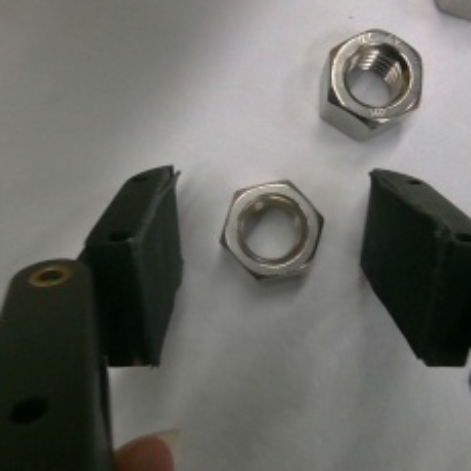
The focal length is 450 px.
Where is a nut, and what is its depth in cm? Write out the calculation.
Position in the image: (373, 52)
Edges: (370, 31), (370, 136)
Size in the image = 136 − 31 = 105 px
Real size ≈ 2.3 cm
Distance from the camera = focal length × real size / size in the image = 450 × 2.3 / 105 = 9.9 cm
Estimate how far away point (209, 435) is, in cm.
10.5
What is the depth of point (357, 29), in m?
0.111
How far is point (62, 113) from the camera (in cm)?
11.0
